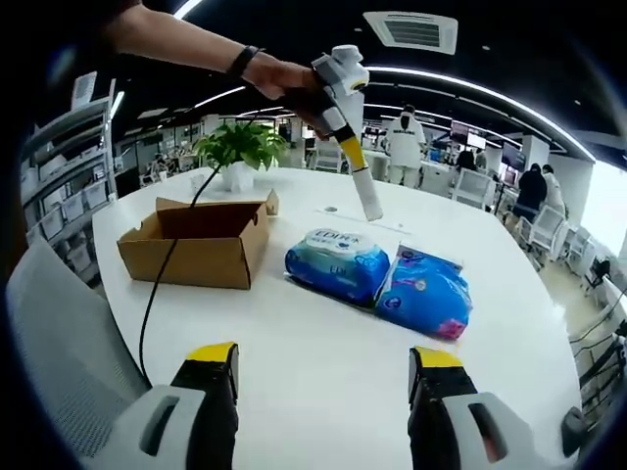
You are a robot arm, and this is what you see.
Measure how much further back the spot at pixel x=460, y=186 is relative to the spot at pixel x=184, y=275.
About 192.0 centimeters
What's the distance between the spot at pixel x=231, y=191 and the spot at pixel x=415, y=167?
About 248.2 centimeters
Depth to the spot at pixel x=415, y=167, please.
About 243.5 centimeters
